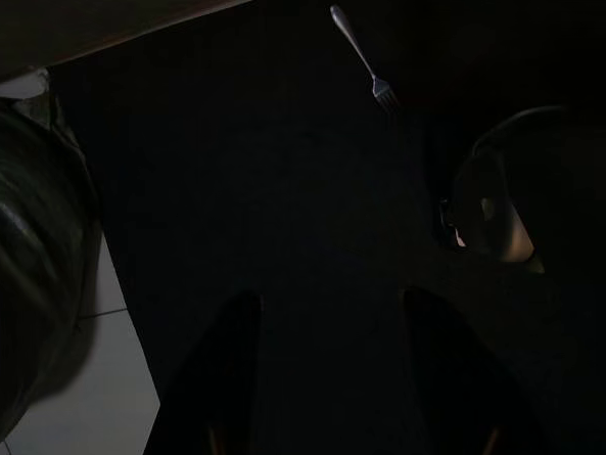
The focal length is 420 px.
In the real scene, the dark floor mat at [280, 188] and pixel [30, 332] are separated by 409 mm, point to point.
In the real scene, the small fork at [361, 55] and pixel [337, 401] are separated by 557 mm, point to point.
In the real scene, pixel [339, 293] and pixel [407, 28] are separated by 402 mm, point to point.
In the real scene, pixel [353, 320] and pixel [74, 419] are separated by 595 mm, point to point.
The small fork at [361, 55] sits 586 mm from the camera.
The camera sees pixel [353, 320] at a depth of 683 mm.
